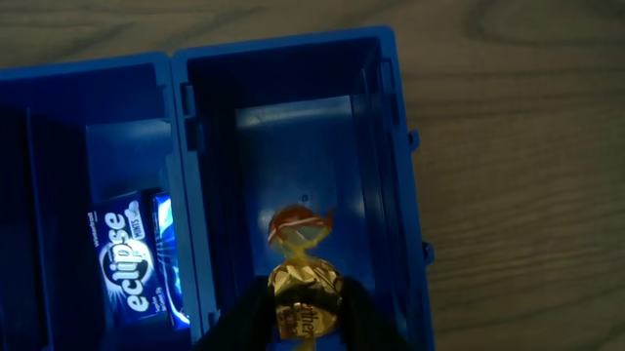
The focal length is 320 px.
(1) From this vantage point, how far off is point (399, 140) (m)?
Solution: 0.141 m
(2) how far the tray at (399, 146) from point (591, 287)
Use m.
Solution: 0.204 m
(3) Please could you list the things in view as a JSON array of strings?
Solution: ["blue plastic bins", "blue eclipse mints packet", "partly visible blue packet", "gold-wrapped item with orange and yellow twisted end", "dark gripper tips", "wooden surface"]
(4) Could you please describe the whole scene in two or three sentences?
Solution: Blue plastic bins sit side by side on a wooden surface in dim light. The bin on the left holds blue packets, one of them labelled "eclipse" mints. A shiny gold-wrapped item with an orange and yellow twisted end is at the dark gripper's tips, over the bin on the right.
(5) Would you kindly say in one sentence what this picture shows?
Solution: The picture shows a gripper with a shiny gold-wrapped item over a blue plastic bin, next to another bin holding blue packets, on a wooden surface.
